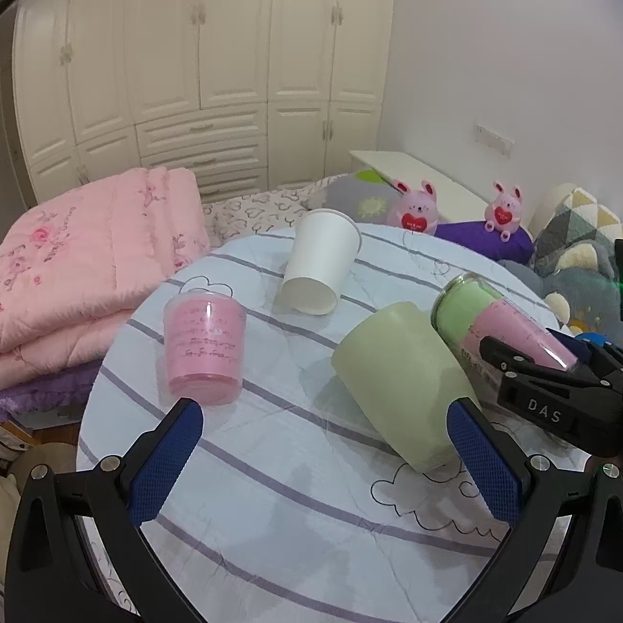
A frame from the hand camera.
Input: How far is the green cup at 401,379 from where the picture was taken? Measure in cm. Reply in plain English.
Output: The camera sees the green cup at 401,379 at a depth of 16.9 cm.
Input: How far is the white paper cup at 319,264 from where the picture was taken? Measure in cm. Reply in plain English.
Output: The camera sees the white paper cup at 319,264 at a depth of 25.3 cm.
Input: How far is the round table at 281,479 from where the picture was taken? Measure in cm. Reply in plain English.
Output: The camera sees the round table at 281,479 at a depth of 17.6 cm.
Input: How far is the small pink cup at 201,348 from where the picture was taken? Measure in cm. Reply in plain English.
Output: The camera sees the small pink cup at 201,348 at a depth of 18.6 cm.
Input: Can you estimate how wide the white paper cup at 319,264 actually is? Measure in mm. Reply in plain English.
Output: Measured across, the white paper cup at 319,264 comes to 59 mm.
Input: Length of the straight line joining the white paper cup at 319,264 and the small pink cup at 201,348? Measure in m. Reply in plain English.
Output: distance from the white paper cup at 319,264 to the small pink cup at 201,348 is roughly 0.122 m
